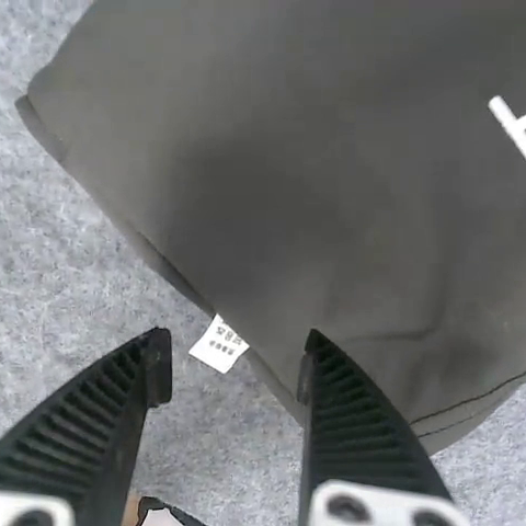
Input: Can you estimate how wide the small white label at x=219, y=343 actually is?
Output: 0.013 m.
